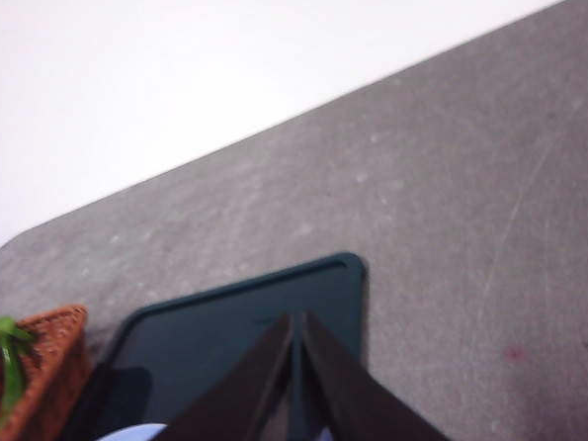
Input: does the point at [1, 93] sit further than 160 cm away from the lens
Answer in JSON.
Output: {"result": false}
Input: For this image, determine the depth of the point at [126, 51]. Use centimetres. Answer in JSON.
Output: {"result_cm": 71.2}
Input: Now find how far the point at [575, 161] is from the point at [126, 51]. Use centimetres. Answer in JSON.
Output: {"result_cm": 64.4}
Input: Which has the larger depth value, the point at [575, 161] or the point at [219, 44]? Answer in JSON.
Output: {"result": "point at [219, 44]"}
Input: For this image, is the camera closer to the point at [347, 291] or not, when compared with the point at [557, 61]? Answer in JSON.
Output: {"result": true}
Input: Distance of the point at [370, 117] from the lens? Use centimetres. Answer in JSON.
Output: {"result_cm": 59.7}
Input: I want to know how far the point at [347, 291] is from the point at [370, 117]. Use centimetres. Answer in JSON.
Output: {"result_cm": 32.2}
